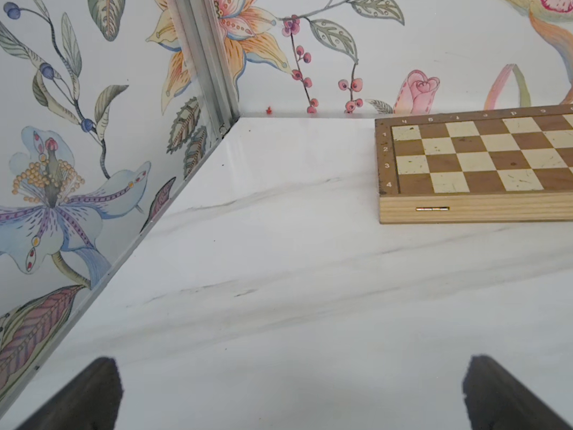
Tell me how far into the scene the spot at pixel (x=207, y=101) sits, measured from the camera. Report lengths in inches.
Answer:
That's 20.8 inches.
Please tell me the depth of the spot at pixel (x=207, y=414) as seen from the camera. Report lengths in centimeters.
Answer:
Somewhere near 22.5 centimeters.
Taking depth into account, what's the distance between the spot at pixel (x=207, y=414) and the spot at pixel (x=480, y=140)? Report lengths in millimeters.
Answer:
294 millimeters or so.
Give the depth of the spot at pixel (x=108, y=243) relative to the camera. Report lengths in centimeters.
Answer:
The camera is 40.2 centimeters from the spot at pixel (x=108, y=243).
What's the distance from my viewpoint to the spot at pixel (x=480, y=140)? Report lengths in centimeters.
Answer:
Looks like 31.6 centimeters.
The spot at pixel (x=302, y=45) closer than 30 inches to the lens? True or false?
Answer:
true
